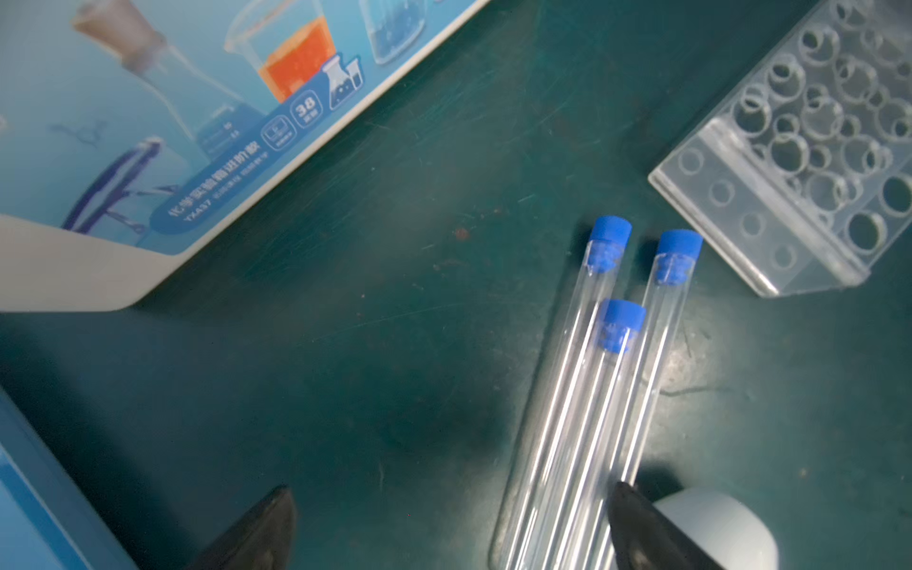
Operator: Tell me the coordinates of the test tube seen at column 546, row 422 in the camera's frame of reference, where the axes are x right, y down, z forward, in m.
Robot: (0.043, 0.045, 0.141)
